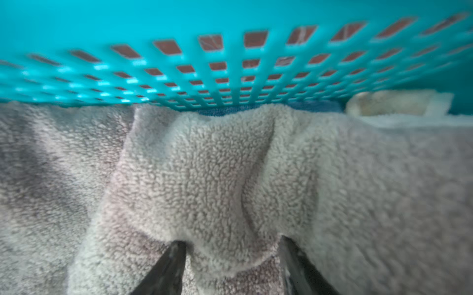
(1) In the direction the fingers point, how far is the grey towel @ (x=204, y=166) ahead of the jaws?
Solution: About 2.1 cm
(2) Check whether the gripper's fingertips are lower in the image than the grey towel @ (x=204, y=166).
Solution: Yes
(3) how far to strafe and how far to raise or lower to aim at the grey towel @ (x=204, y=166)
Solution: 1.4 cm to the left and 3.5 cm up
